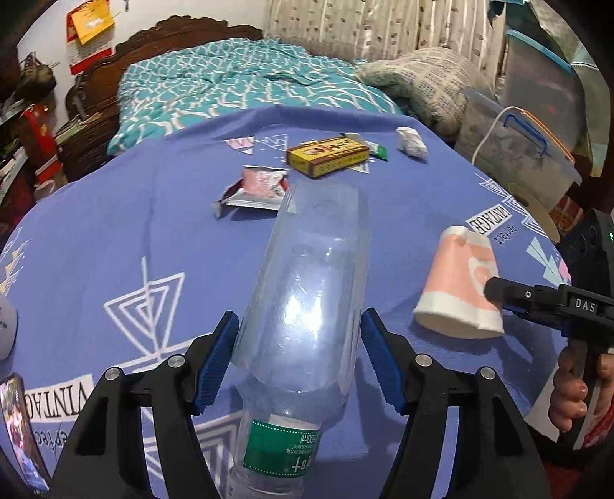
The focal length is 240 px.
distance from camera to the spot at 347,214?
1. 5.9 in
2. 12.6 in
1.
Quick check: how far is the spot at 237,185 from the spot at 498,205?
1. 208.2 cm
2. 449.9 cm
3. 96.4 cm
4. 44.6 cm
4.
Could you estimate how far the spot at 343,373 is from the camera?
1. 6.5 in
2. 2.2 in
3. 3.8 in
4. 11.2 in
3.
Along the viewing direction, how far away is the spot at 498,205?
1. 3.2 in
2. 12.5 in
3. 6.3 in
2.
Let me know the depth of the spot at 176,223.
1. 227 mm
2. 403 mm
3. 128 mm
1.
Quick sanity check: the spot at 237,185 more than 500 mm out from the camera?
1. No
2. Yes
1.
